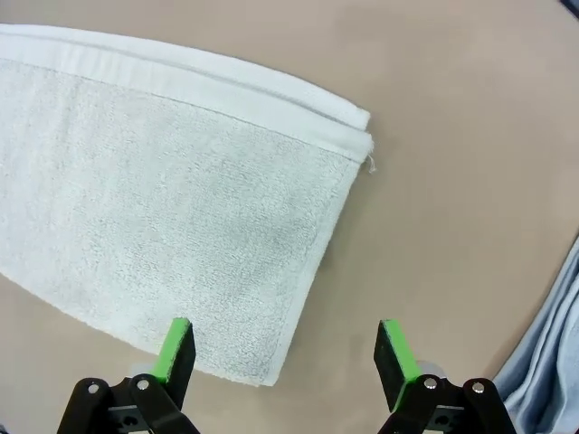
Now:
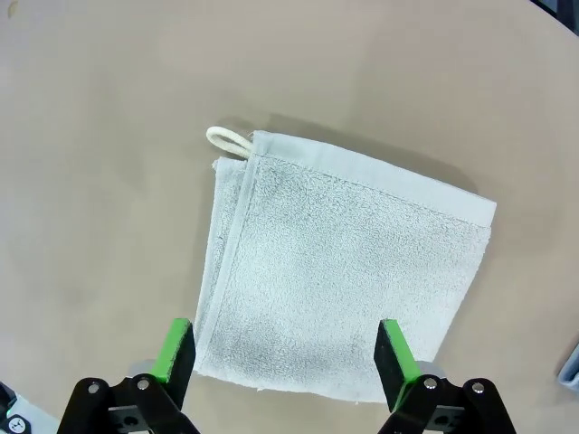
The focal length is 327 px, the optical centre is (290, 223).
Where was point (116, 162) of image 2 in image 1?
out of view
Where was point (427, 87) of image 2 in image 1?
out of view
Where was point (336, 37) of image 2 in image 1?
out of view
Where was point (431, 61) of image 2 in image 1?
out of view
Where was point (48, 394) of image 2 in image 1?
out of view
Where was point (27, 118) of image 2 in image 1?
out of view
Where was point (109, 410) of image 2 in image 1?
on the gripper
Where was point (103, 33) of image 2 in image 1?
out of view
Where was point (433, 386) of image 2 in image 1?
on the gripper
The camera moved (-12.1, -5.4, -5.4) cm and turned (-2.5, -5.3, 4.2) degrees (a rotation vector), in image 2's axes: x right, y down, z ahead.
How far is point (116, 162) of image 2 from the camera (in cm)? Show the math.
Same point in image 1: out of view, so can't triangulate
Estimated depth: about 21.9 cm
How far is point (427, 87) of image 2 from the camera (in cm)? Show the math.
Same point in image 1: out of view, so can't triangulate
Estimated depth: about 19.4 cm
